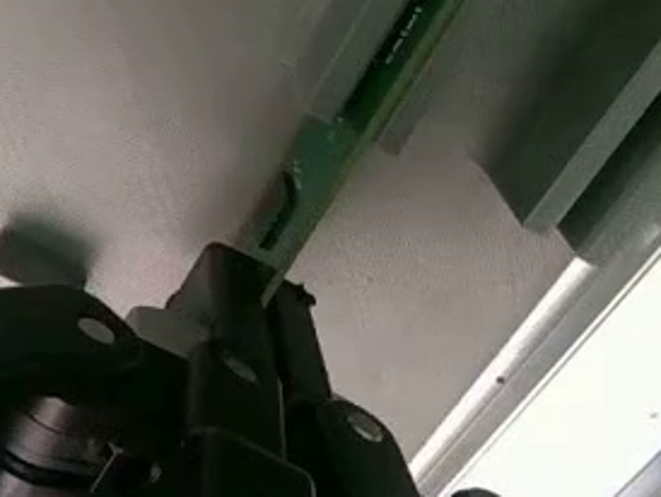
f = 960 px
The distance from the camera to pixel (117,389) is 111 mm.
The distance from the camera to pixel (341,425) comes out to 128 mm.
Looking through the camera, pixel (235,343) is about 127 mm away.
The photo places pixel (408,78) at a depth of 134 mm.
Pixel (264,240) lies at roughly 162 mm from the camera.
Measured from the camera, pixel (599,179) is 148 mm away.
